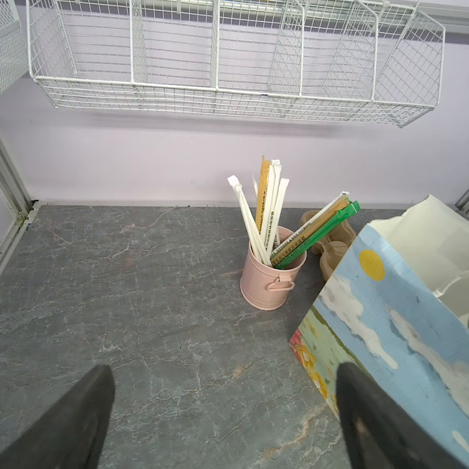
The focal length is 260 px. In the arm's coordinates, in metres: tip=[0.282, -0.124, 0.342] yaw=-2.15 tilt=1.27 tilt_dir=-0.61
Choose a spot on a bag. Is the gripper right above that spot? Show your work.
Bag: at (409, 324)
Going straight down, the gripper lands: below the image
Error right in the image ≈ 0.189 m
Error up in the image ≈ 0.084 m
Image right, in the arm's axes = (cos(yaw), sin(yaw)) = (cos(-2.15), sin(-2.15)) = (-0.547, -0.837)
Image up, in the arm's axes = (-sin(yaw), cos(yaw)) = (0.837, -0.547)
Move = error right × image right + error up × image up = 0.189 × (-0.547, -0.837) + 0.084 × (0.837, -0.547) = (-0.033, -0.204) m
Target = tip + move = (0.282, -0.124) + (-0.033, -0.204) = (0.249, -0.328) m
Distance to move = √((-0.033)² + (-0.204)²) = 0.207 m
Lined up (within 0.02 m)? 0.207 ≥ 0.02, so no
